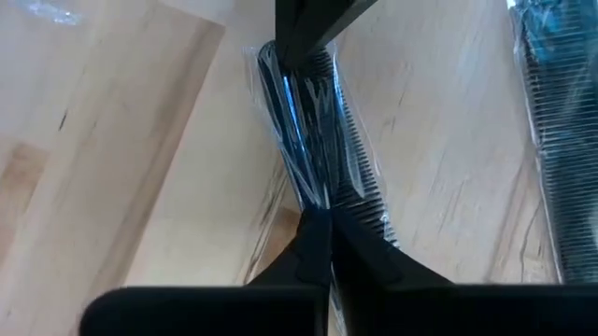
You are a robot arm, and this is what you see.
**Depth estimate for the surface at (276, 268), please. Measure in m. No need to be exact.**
0.06

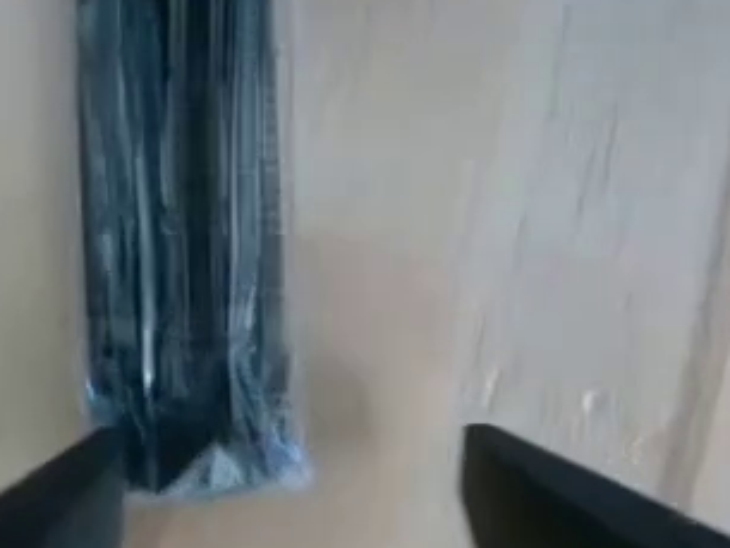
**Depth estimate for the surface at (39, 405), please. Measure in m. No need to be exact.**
0.10

